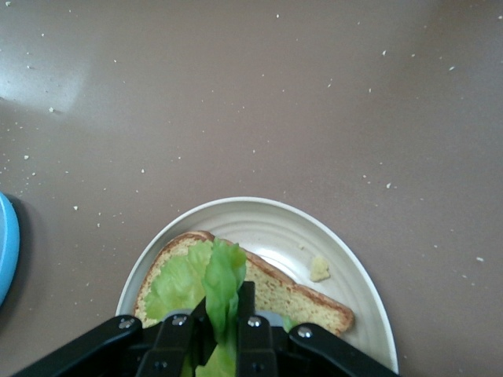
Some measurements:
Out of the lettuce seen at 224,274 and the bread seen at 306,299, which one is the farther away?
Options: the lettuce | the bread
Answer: the bread
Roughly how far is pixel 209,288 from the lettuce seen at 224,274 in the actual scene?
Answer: 1.0 centimetres
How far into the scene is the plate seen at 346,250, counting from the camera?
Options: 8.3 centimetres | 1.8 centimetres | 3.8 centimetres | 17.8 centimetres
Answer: 17.8 centimetres
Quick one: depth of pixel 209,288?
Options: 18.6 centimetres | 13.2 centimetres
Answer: 13.2 centimetres
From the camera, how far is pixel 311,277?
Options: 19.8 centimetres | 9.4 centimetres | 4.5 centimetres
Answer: 19.8 centimetres
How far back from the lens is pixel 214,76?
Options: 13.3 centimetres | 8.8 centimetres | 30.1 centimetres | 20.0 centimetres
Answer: 30.1 centimetres
